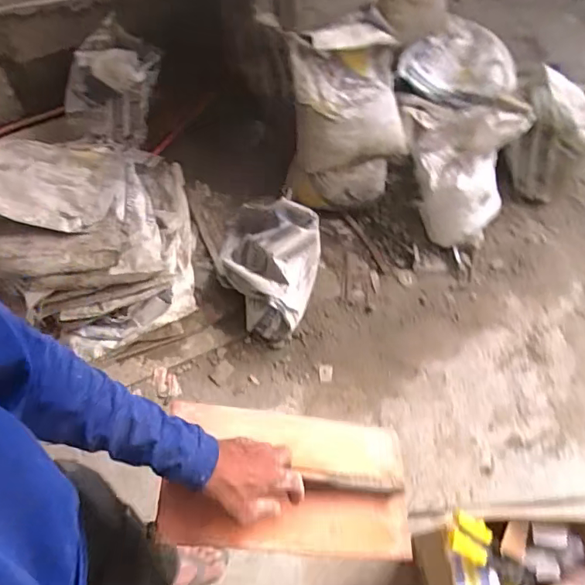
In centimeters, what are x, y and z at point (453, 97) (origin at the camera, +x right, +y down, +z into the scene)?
(57.9, -71.2, 172.9)

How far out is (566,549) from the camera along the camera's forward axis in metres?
1.092

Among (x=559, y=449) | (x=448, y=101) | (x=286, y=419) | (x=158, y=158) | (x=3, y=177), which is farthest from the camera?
(x=158, y=158)

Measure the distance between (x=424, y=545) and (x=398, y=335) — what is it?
58.4 centimetres

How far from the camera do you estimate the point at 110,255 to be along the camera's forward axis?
1293 millimetres

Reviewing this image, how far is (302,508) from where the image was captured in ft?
2.014

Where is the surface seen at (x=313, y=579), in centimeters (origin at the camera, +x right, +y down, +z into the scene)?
(4.9, 70.1, 122.5)

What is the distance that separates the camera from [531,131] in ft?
5.689

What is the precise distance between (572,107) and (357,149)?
775 mm

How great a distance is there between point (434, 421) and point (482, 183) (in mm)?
779

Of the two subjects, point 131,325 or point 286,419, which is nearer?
point 286,419

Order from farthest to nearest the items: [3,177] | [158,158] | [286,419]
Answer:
[158,158] > [3,177] > [286,419]

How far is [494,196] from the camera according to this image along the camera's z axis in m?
1.695

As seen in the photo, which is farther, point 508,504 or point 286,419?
point 508,504

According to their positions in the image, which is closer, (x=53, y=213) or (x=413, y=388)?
(x=53, y=213)

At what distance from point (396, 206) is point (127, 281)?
3.189ft

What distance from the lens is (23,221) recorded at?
1.195 metres

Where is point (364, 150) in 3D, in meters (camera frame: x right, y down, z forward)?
(0.238, -0.476, 1.584)

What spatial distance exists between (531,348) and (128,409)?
1.434 m

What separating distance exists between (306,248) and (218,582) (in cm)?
93.9

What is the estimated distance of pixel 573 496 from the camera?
1.346 meters

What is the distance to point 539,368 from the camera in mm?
1540

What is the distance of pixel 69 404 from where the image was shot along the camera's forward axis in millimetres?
433
